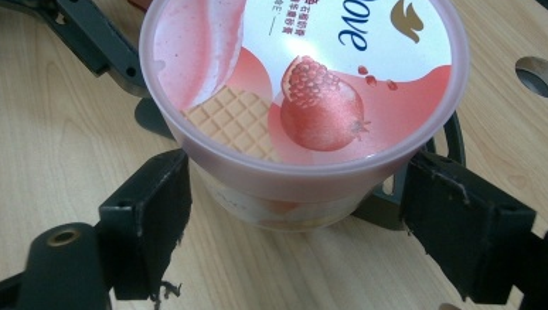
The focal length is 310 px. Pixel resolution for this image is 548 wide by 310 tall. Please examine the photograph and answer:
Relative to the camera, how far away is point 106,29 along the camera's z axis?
0.095 metres

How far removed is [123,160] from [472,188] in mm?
201

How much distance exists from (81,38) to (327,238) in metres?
0.168

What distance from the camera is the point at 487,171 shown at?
0.236m

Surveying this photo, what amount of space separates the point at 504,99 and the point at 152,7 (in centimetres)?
29.6

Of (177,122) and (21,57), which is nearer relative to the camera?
(177,122)

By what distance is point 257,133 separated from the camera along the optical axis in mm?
68

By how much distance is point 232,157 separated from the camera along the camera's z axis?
0.213 feet

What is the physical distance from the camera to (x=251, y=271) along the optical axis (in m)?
0.186

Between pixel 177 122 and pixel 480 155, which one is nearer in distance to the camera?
pixel 177 122

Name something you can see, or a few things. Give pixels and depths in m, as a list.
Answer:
- tub (299, 91): 0.071 m

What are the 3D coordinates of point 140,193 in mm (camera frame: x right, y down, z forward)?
(-29, 8, 67)

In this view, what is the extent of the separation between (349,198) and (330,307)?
0.375 ft

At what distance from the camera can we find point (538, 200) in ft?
0.756

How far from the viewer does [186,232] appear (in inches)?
7.54

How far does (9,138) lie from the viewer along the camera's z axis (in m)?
0.205

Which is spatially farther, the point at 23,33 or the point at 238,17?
the point at 23,33

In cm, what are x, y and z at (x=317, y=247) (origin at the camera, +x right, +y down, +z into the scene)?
(2.8, 5.9, 19.7)
